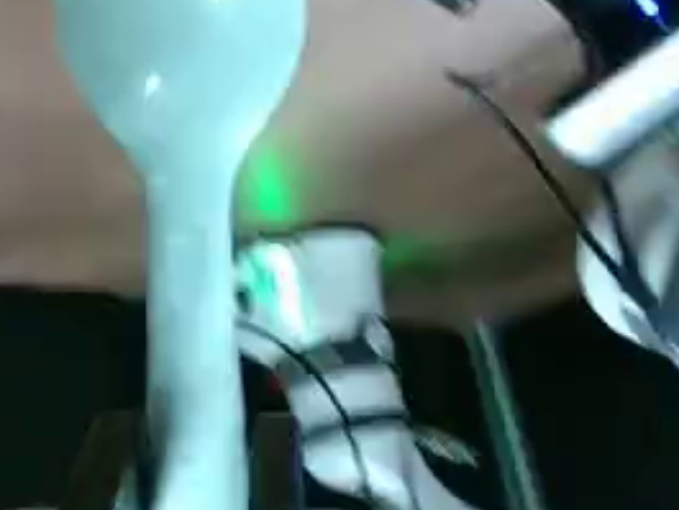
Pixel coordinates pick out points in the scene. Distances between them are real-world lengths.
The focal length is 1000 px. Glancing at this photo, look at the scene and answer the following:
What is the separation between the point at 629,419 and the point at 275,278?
73.0cm

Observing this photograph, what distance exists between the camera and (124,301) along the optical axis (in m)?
1.066

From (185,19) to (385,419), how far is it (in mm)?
843

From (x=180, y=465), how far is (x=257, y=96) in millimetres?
57

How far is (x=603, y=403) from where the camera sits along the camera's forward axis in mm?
1533

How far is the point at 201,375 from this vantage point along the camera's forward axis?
5.86 inches

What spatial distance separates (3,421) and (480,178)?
0.504 meters

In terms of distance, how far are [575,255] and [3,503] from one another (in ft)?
2.573

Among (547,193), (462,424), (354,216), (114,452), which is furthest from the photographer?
(462,424)

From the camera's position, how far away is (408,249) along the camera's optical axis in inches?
45.25

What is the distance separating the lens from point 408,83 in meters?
0.746

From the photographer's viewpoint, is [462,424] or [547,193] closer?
[547,193]

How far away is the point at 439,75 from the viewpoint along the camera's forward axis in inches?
29.27

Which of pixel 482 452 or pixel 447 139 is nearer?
pixel 447 139

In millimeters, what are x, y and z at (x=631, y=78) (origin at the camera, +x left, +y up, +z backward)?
(-117, 72, -406)

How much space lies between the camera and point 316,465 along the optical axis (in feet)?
3.212

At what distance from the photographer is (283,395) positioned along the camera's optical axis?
1031 millimetres

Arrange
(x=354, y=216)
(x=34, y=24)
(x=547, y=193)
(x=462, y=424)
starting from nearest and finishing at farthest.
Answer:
(x=34, y=24) < (x=354, y=216) < (x=547, y=193) < (x=462, y=424)

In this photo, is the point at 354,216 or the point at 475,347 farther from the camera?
the point at 475,347

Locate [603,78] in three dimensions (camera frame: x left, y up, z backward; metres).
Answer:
(-0.108, 0.074, -0.415)

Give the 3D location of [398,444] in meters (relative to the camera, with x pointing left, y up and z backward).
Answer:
(-0.053, -0.175, -0.966)

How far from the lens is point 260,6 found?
0.154m

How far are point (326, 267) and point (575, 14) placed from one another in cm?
57.3
